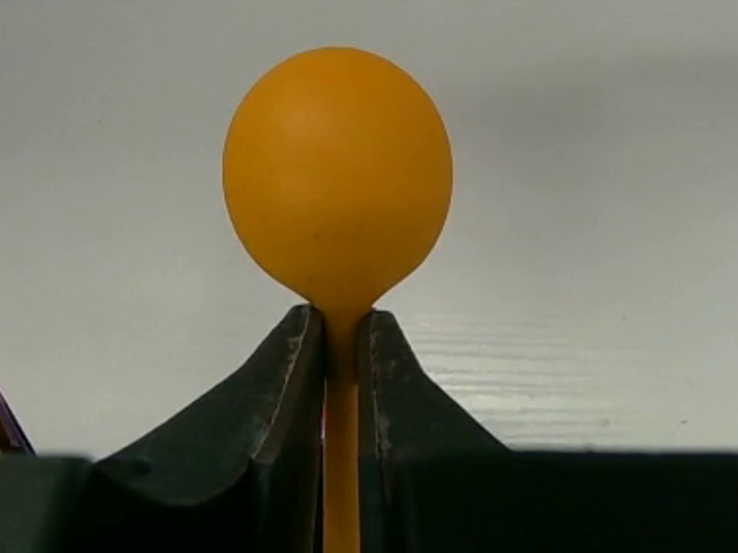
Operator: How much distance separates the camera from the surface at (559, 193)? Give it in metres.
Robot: 0.310 m.
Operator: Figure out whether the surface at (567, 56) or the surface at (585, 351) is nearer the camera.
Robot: The surface at (585, 351).
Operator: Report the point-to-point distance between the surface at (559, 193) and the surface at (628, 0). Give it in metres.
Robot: 0.103 m.
